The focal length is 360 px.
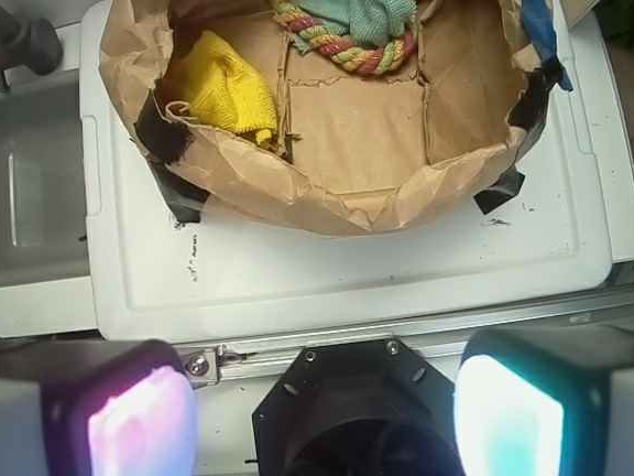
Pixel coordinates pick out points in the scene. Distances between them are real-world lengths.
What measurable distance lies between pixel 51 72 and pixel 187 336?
0.27 m

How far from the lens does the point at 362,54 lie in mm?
267

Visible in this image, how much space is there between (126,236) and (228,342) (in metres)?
0.12

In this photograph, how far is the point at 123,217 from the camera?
281 mm

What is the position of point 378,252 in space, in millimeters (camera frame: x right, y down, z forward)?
(46, 11, 274)

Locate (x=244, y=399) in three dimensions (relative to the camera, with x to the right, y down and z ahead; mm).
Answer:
(-54, 122, 272)

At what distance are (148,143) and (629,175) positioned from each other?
1.149 ft

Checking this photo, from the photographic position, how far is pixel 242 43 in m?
0.28

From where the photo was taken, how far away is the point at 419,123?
27.9 cm

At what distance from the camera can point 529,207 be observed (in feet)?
0.90

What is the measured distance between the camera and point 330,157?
27.9cm

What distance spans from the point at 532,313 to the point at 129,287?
0.31 m

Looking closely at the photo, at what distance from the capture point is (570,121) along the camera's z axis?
0.28 metres

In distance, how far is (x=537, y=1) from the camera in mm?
181

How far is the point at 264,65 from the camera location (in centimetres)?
28.3

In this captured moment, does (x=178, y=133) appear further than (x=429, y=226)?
No

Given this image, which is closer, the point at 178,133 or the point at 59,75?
the point at 178,133

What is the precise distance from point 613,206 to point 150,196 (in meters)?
0.37

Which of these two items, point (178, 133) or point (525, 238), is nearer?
point (178, 133)

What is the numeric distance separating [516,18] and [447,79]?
0.10m

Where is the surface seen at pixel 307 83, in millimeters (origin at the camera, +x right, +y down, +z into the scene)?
(-7, -122, 282)
